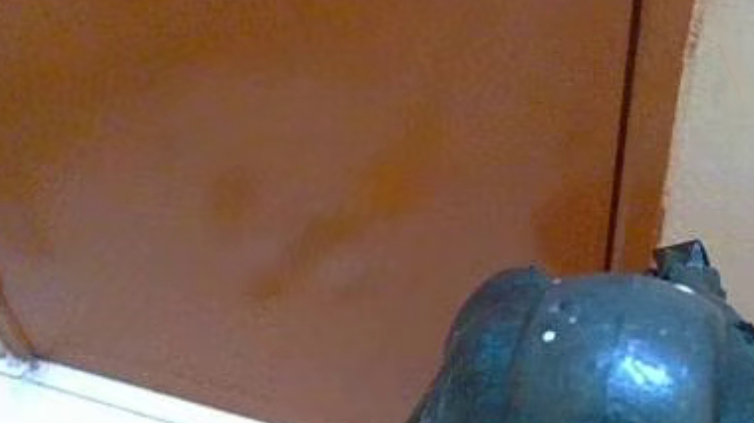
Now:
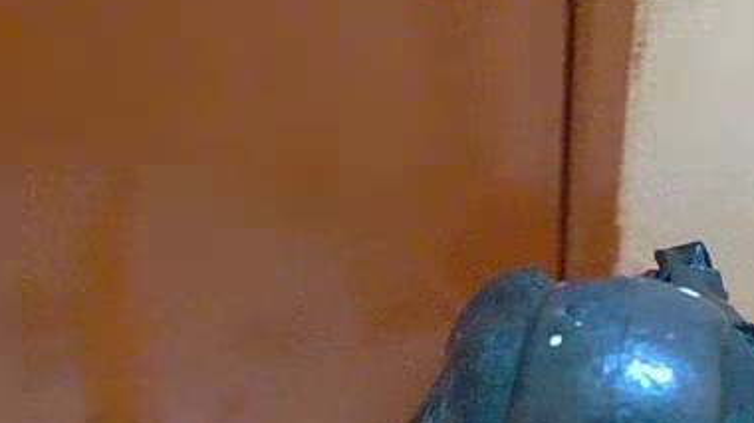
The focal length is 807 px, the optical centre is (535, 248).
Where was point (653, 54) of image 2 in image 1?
[708, 46]
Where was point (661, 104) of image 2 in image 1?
[711, 96]
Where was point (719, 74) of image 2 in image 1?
out of view
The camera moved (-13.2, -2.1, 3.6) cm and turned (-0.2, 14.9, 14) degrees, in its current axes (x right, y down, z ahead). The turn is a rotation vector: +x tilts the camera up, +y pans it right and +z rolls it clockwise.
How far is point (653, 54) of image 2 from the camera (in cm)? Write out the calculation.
Same point in image 1: (708, 46)
Lens distortion: small
Corrected for the turn = (708, 46) rotated by (0.2, -14.9, -14) degrees = (444, 36)
Shift in x = 444 - 653 = -209 px
Pixels from centre = 444 - 535 = -91 px
Depth = (focal length × move right - pixels from centre × move ahead) / shift = (807 × (-13.2) - (-91) × 3.6) / (-209) = (-10652.4 - (-327.6)) / (-209) = -10324.8 / (-209) = 49.4 cm
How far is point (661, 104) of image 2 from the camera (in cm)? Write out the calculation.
Same point in image 1: (711, 96)
Lens distortion: small
Corrected for the turn = (711, 96) rotated by (0.2, -14.9, -14) degrees = (459, 83)
Shift in x = 459 - 661 = -202 px
Pixels from centre = 459 - 535 = -76 px
Depth = (focal length × move right - pixels from centre × move ahead) / shift = (807 × (-13.2) - (-76) × 3.6) / (-202) = (-10652.4 - (-273.6)) / (-202) = -10378.8 / (-202) = 51.4 cm
